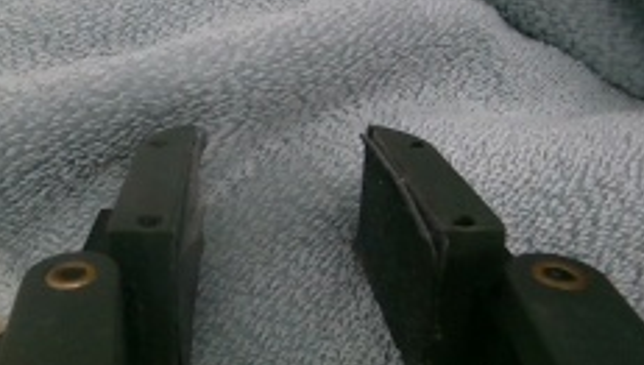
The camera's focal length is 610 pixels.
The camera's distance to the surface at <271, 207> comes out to 11 cm.
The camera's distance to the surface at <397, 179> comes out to 9 cm.
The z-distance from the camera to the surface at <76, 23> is 12 cm.
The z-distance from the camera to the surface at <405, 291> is 9 cm.
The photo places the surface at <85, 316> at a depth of 6 cm.
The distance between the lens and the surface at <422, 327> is 8 cm.
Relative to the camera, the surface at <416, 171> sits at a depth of 9 cm.
